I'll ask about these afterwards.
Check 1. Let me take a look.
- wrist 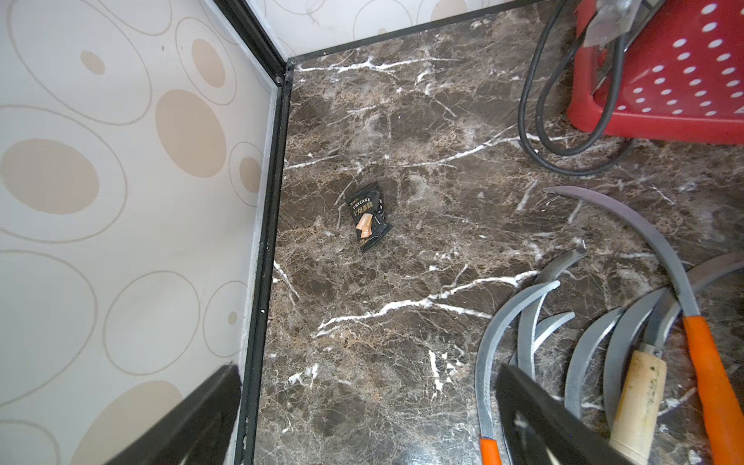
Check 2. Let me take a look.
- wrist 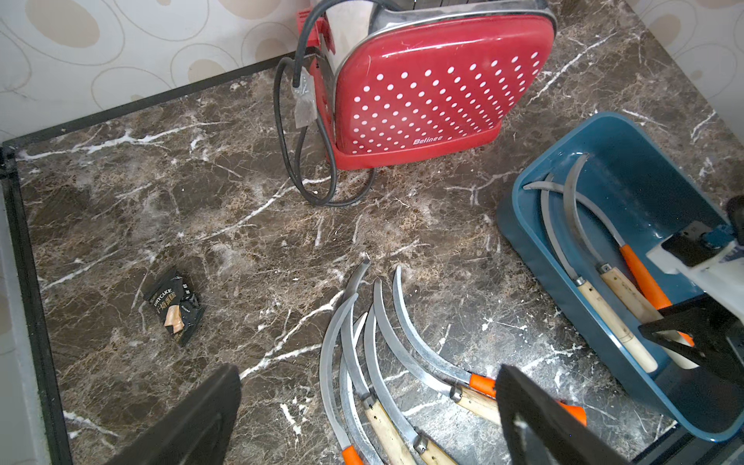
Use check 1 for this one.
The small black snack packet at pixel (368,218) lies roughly 10.0 inches from the fingertips.
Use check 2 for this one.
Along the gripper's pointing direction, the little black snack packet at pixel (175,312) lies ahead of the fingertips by 7.0 inches.
